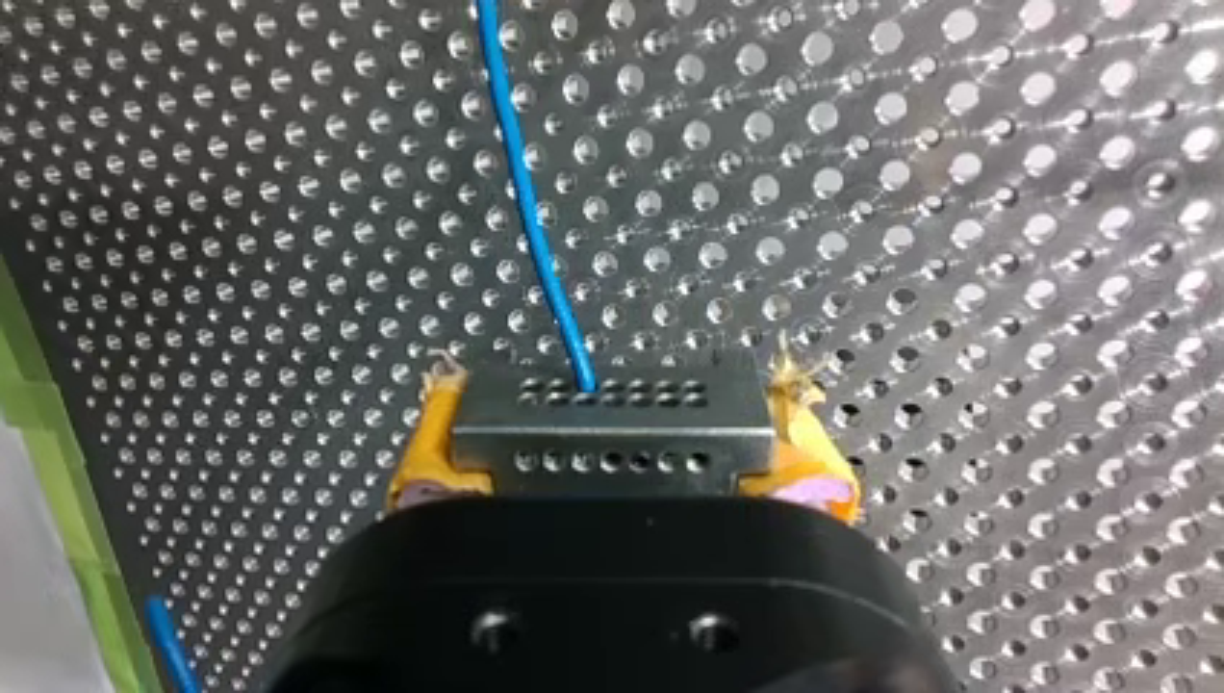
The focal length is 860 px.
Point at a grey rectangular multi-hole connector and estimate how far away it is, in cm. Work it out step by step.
Location: (668, 434)
Edge pixels: (453, 442), (770, 418)
Apparent size = √((770 − 453)² + (442 − 418)²) = 318 px
Actual size ≈ 4.2 cm
Depth = focal length × actual size / apparent size = 860 × 4.2 / 318 = 11.4 cm
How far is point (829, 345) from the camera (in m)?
0.293
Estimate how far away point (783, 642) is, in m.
0.071
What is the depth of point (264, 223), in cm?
36.1
